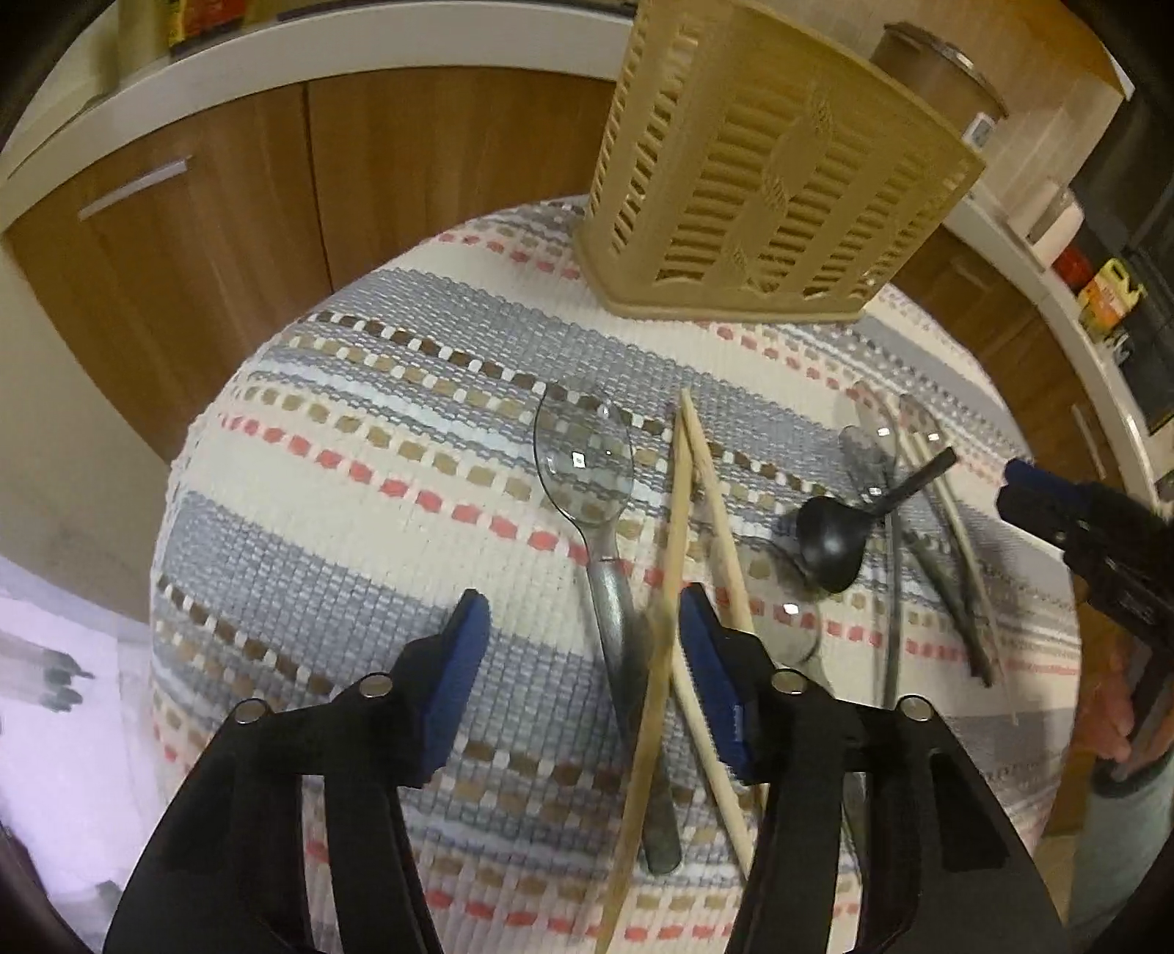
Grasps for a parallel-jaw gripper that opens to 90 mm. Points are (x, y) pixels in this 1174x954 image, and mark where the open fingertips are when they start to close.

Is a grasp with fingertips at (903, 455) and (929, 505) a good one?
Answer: Yes

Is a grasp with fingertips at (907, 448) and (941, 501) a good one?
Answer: Yes

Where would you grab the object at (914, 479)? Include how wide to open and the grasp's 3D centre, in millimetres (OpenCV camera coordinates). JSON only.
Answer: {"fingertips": [[900, 455], [928, 509]], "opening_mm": 32, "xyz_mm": [167, -2, 186]}

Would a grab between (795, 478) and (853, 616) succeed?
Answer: Yes

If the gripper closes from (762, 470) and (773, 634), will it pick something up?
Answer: No

